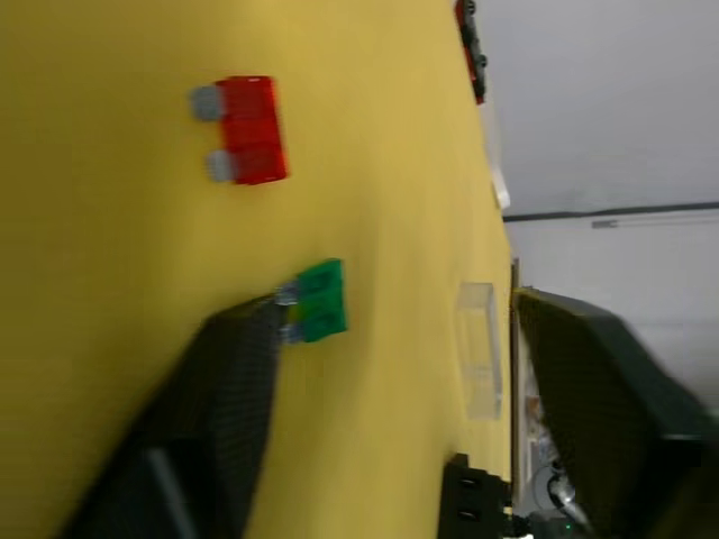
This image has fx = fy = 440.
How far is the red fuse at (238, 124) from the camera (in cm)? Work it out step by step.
Actual span ≈ 2.0 cm
Opposite edges: (229, 77), (251, 184)
Apparent span = √((251 - 229)² + (184 - 77)²) = 109 px
Distance from the camera = focal length · actual span / apparent span = 440 · 2.0 / 109 = 8.1 cm
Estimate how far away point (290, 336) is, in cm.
10.3
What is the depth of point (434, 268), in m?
0.236
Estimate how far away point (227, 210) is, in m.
0.086
